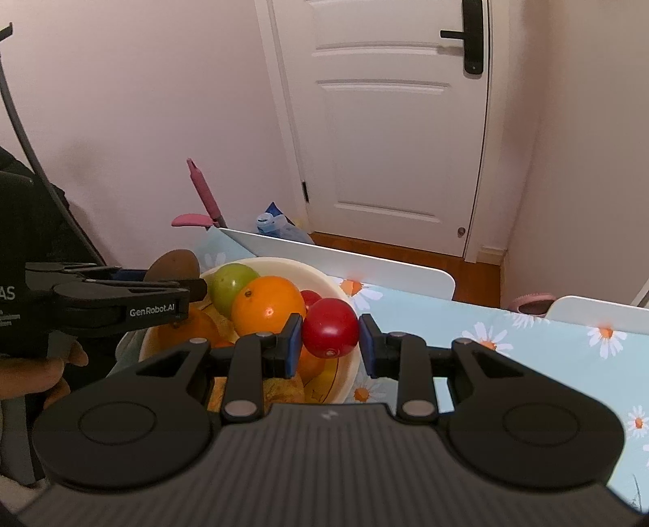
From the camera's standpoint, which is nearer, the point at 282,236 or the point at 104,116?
the point at 104,116

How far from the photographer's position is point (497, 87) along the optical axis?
0.77 meters

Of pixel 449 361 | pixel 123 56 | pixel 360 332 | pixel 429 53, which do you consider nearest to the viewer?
pixel 449 361

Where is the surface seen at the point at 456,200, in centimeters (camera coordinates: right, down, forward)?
(51.8, -19.5, 113.1)

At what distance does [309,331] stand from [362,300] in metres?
0.16

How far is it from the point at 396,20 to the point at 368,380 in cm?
101.7

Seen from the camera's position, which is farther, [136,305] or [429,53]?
[429,53]

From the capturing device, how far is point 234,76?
88.5 centimetres

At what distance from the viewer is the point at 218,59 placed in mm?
792

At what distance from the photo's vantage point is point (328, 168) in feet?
4.17

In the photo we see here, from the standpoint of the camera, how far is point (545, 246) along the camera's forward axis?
687 mm

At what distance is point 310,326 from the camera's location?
0.13 m

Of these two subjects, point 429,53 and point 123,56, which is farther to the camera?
point 429,53

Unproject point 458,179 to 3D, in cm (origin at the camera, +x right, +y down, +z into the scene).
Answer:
(49.8, -26.8, 106.4)

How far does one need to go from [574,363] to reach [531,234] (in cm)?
79.0

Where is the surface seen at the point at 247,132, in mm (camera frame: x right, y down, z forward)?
(-297, -430, 1027)

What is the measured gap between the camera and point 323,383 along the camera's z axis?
0.23m

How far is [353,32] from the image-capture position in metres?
0.84

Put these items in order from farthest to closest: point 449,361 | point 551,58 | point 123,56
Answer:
point 551,58, point 123,56, point 449,361

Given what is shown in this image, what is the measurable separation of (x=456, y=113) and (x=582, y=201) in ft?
1.90

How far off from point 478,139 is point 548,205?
0.37 m

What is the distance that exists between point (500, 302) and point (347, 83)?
3.461 feet

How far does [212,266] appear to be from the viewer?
12.47 inches
